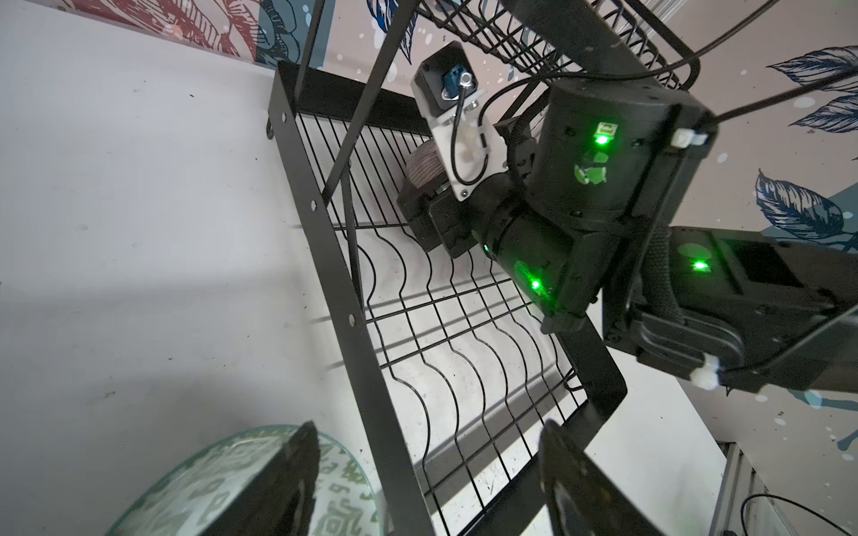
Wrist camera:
how much do we shift the wrist sideways to center the fingers on the dish rack near (460,378)
right 3 cm

Along the direction of approach, how far does the dish rack near (460,378) lie ahead of the tips?
around 15 cm

